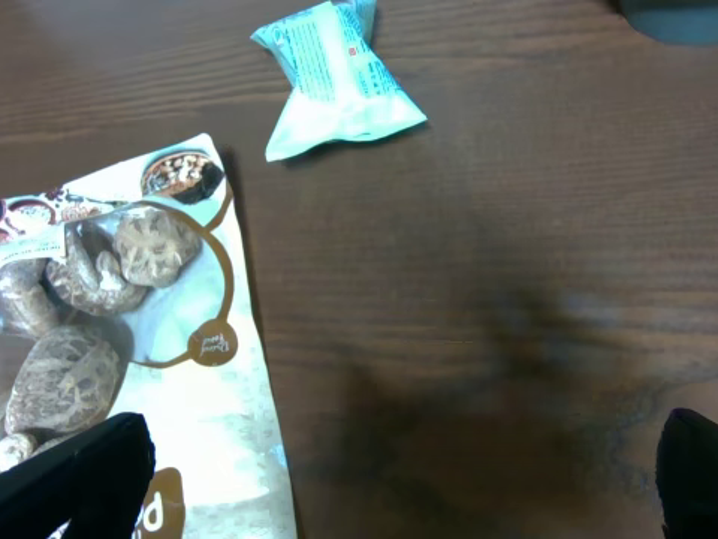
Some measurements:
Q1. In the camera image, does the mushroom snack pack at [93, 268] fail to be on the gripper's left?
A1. no

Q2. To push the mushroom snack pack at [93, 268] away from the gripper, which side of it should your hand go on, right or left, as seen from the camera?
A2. right

